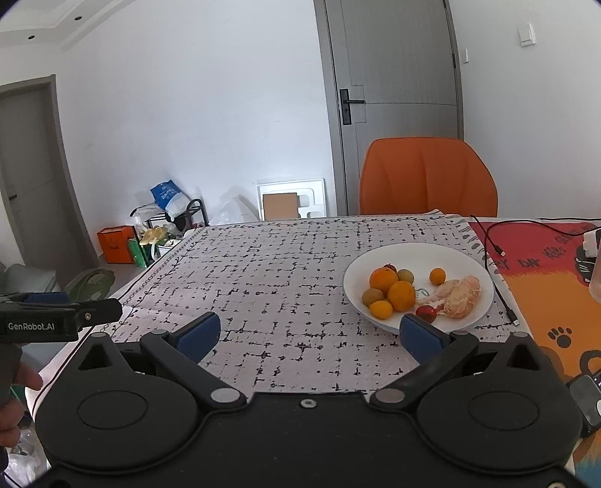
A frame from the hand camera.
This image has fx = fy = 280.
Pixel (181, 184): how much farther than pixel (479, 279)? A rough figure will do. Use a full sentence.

Seen from the camera, pixel (181, 184) lies further off than pixel (479, 279) by about 1651 millimeters.

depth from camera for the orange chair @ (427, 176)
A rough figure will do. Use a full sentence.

Relative to the camera, the orange chair @ (427, 176) sits at a depth of 842 millimeters.

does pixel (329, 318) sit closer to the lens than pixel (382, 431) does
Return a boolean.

False

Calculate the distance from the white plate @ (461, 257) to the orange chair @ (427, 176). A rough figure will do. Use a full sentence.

In the real scene, the white plate @ (461, 257) and the orange chair @ (427, 176) are separated by 552 millimeters, point to point.

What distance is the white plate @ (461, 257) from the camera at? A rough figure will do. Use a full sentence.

In camera coordinates, the white plate @ (461, 257) has a depth of 378 millimeters.

